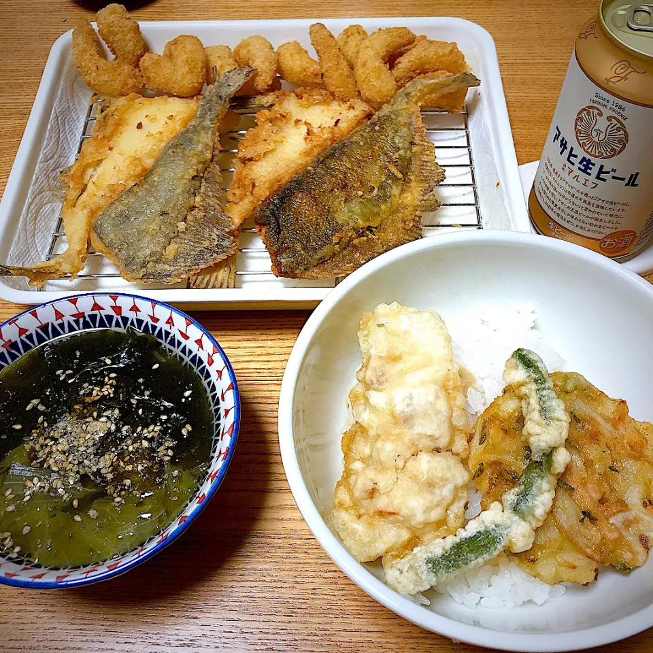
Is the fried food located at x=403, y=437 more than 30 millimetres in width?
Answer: yep
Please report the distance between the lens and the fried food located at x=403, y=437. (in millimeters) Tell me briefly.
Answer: About 416 millimetres from the camera.
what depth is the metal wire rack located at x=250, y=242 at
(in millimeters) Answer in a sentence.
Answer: Its depth is about 548 millimetres.
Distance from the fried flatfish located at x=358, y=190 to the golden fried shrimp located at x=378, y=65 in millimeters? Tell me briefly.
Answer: 99 millimetres or so.
